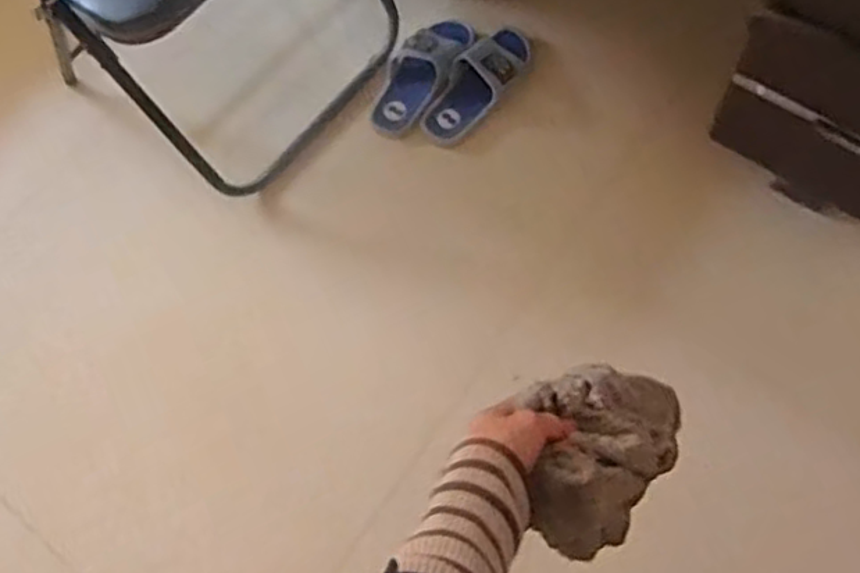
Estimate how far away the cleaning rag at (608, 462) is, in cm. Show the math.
Opposite edges: (589, 364), (589, 561)
True size parallel to the image plane: about 14.3 cm
Size in the image = 561 - 364 = 197 px
Focal length: about 830 px
Depth = focal length * true size / size in the image = 830 * 14.3 / 197 = 60.2 cm
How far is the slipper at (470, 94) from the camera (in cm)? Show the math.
Opposite edges: (519, 31), (432, 140)
True size parallel to the image plane: about 24.9 cm
Size in the image = sqrt((519 - 432)^2 + (140 - 31)^2) = 139 px
Depth = focal length * true size / size in the image = 830 * 24.9 / 139 = 148.7 cm
